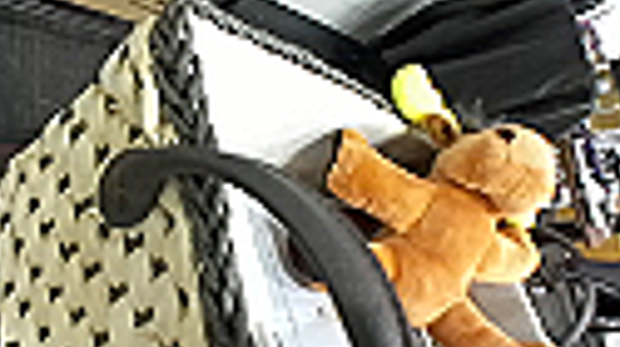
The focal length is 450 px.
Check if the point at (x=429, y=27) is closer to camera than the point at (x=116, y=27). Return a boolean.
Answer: False
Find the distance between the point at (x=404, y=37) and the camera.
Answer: 170 centimetres.
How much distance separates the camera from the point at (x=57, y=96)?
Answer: 104 centimetres.
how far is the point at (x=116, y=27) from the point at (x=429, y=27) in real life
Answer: 106 centimetres.
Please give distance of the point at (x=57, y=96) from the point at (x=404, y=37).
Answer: 121 centimetres.
